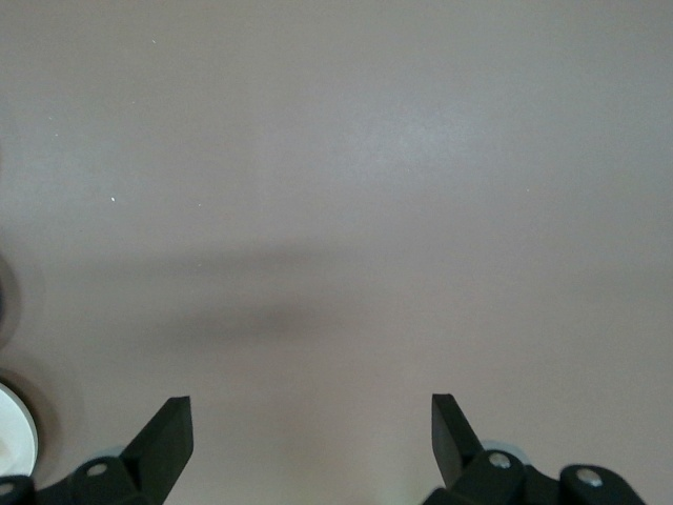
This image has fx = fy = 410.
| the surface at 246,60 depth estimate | 0.520 m |
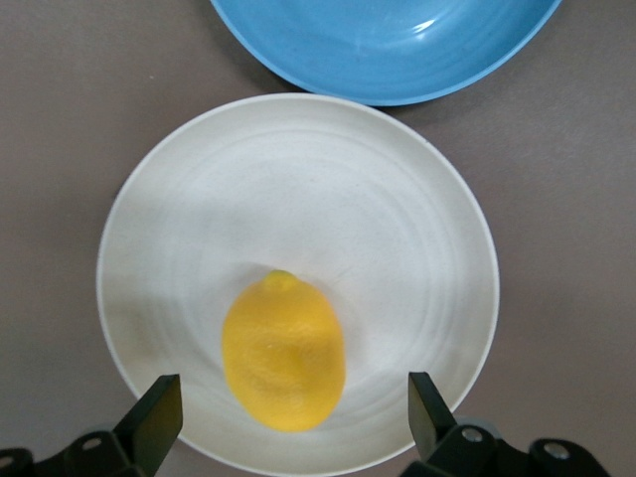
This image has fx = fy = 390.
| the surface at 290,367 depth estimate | 0.190 m |
